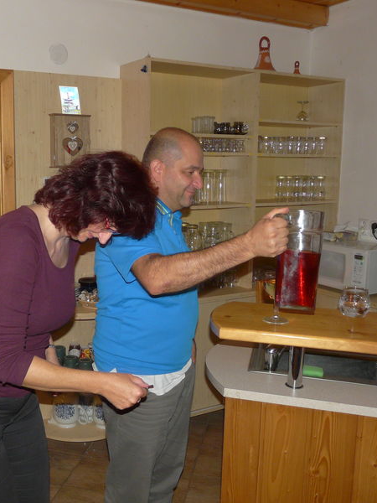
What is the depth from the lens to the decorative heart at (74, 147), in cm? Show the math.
Edges: (62, 144), (83, 144)
Real size parallel to the image plane ≈ 11.5 cm
Apparent size = 83 - 62 = 21 px
Focal length ≈ 540 px
Distance = focal length × real size / apparent size = 540 × 11.5 / 21 = 295.7 cm
